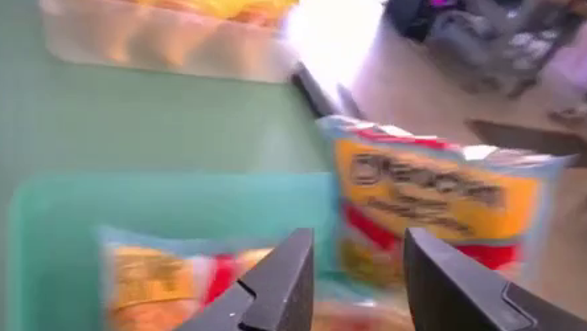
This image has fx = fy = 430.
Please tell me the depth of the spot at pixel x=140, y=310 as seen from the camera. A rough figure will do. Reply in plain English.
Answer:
The depth is 21 cm.
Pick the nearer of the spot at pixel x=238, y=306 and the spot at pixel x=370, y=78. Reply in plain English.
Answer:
The spot at pixel x=238, y=306, it seems.
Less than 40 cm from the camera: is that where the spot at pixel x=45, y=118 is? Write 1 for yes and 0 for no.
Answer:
1
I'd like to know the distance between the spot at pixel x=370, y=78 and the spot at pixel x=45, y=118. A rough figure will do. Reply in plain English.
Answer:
About 262 cm, straight-line.
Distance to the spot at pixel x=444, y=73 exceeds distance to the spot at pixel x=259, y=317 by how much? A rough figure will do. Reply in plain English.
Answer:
330 cm more distance.
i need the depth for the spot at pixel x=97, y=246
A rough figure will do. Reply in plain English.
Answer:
I'd say 24 cm.
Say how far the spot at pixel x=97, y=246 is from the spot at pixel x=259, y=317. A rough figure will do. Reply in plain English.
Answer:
Looks like 21 cm.
